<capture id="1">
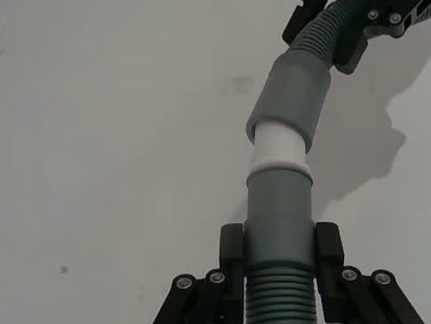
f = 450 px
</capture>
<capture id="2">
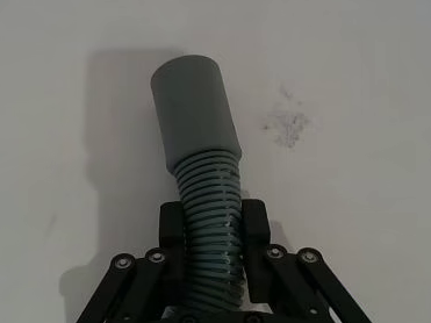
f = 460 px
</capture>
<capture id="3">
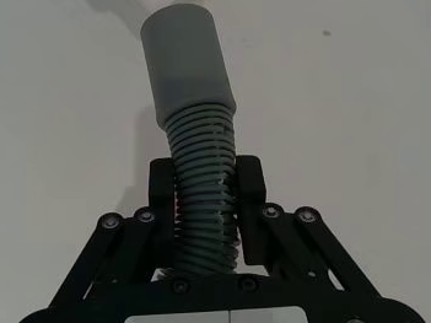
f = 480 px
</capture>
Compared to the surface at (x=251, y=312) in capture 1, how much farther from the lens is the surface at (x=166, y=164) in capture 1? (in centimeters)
18.5 centimetres
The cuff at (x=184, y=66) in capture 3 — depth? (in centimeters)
16.5 centimetres
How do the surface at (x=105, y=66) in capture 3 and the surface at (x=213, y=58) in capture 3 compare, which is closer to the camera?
The surface at (x=213, y=58) in capture 3
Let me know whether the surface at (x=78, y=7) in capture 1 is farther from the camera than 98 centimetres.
No
